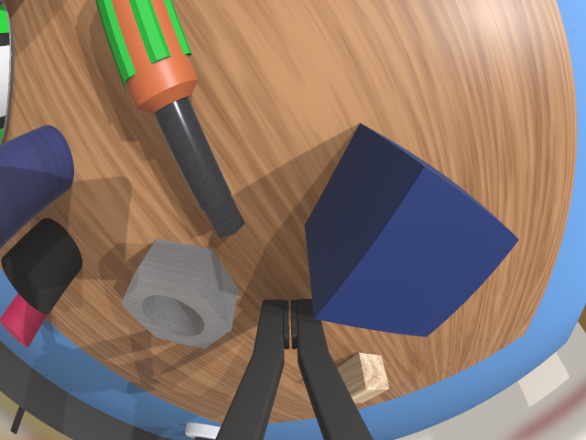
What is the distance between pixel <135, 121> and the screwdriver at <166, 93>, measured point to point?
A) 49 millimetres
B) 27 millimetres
B
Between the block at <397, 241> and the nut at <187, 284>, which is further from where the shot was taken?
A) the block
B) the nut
B
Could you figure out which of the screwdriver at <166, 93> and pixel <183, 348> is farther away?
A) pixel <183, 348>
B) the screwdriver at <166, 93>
A
